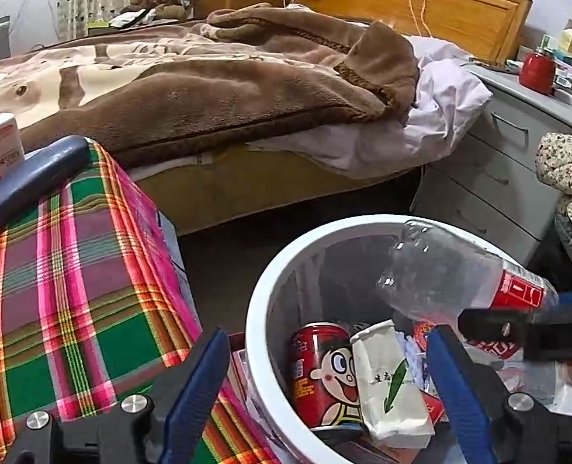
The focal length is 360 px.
<question>Give the pixel coordinates of the red cartoon-face can. Answer in JSON.</question>
<answer>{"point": [326, 377]}</answer>
<question>How far is the white paper packet from where the picture was taken, in cm? Answer in JSON.</question>
<answer>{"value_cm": 20.5}</answer>
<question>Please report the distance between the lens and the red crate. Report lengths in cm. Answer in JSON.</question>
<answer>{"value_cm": null}</answer>
